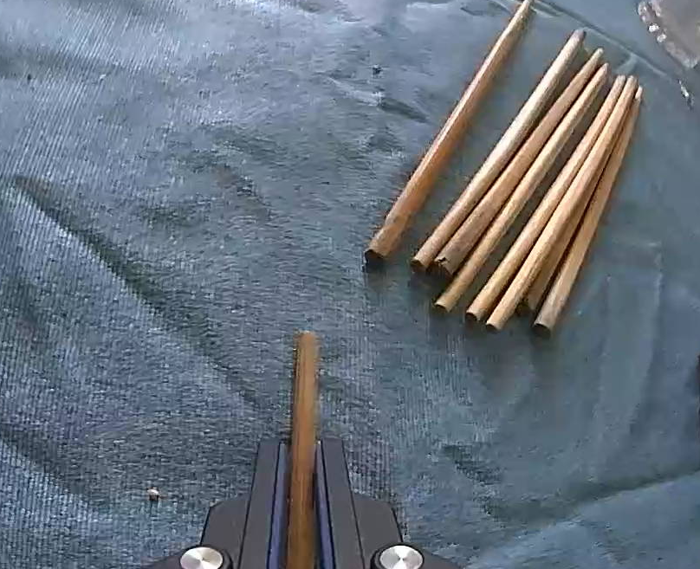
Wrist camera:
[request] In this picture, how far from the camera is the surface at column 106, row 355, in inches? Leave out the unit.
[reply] 4.6
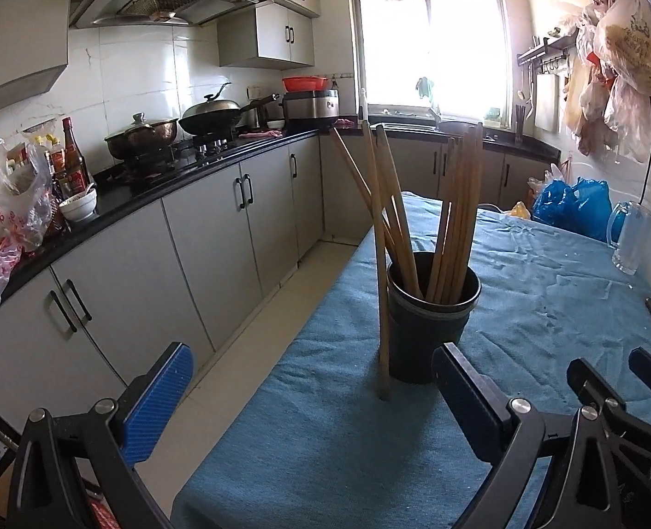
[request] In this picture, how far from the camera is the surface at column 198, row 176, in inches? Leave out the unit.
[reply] 32.7
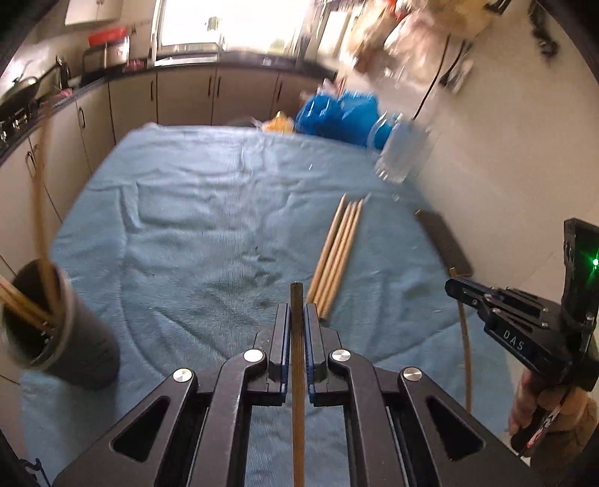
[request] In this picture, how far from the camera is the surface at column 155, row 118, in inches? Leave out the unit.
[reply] 42.1
